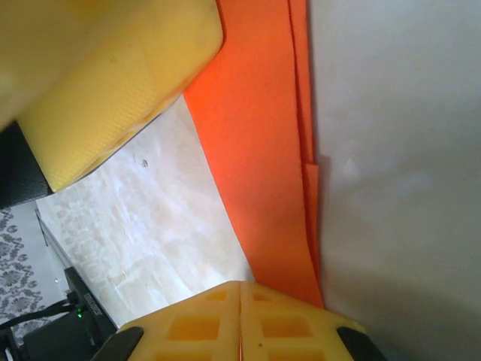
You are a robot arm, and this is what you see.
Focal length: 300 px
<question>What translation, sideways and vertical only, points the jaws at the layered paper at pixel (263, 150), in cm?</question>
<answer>Move 0.5cm to the right and 4.9cm up.</answer>
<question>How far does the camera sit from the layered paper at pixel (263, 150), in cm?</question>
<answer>Looks like 7.0cm.</answer>
